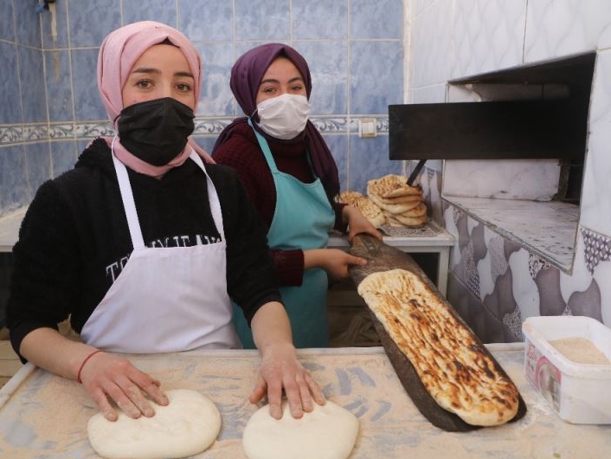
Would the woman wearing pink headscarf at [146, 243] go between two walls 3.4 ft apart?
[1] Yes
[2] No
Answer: [1]
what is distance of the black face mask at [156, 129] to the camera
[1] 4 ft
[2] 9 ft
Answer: [1]
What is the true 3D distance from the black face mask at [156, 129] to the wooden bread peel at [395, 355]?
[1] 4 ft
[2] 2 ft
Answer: [2]
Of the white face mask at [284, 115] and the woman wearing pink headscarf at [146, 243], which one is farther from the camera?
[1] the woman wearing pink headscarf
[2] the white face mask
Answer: [2]
